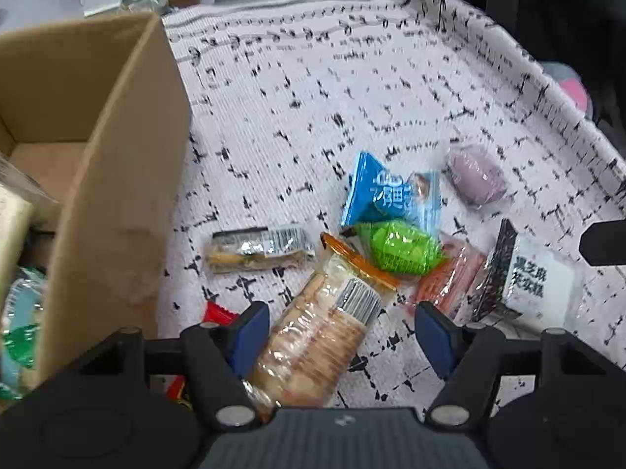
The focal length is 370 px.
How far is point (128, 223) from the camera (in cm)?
12.3
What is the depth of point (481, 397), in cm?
6.4
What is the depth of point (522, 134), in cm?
28.7
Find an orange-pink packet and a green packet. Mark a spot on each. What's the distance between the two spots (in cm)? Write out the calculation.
Orange-pink packet: pixel (446, 281), depth ≈ 19.4 cm
Green packet: pixel (399, 247), depth ≈ 19.1 cm
Difference across the image ≈ 3.4 cm
Depth difference = 19.4 - 19.1 = 0.3 cm
Straight-line distance = √(difference across the image² + depth difference²) = √(3.4² + 0.3²) = 3.4 cm
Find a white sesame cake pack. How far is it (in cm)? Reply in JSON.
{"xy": [536, 281], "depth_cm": 19.5}
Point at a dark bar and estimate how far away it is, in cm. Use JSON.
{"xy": [257, 247], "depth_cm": 18.1}
